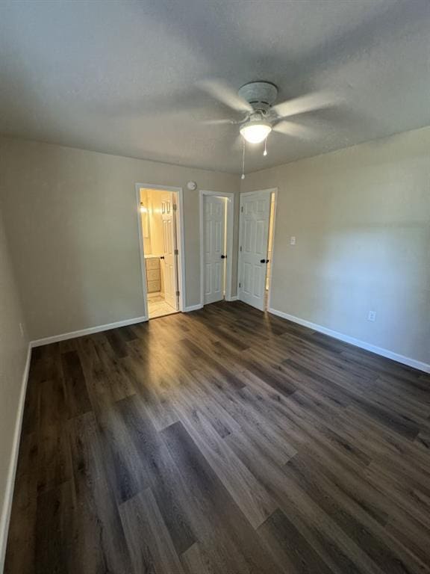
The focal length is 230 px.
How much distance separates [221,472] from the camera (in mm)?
1466

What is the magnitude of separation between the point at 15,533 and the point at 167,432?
0.90 meters

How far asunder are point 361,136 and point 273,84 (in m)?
1.56

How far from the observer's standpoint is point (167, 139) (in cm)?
249

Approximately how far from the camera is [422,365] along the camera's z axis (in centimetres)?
252

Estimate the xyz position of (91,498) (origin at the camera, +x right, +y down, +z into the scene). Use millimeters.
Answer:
(-718, 1229, 1312)

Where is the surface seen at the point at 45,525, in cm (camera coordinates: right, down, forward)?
(-89, 125, 119)

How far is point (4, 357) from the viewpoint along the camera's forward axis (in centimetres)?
164

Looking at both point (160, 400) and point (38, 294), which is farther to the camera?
point (38, 294)

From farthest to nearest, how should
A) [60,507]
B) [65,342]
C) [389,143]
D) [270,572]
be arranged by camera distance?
[65,342], [389,143], [60,507], [270,572]

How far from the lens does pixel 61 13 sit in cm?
104

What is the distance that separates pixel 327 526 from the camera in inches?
47.6

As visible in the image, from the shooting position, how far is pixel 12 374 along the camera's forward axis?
1.83m

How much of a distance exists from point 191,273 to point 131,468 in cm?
306

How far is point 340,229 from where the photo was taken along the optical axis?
3041mm

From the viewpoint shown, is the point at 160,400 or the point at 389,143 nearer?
the point at 160,400

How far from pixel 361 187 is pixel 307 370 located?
2305mm

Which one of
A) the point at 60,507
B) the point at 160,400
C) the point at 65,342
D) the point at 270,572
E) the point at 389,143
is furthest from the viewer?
the point at 65,342

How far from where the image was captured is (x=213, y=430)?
1.78 metres

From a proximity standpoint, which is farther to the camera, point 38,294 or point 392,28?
point 38,294

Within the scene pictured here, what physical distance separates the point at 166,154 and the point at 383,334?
361 centimetres

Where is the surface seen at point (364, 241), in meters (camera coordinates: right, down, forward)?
(1.87, -0.57, 2.82)

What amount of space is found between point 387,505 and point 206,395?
4.55ft
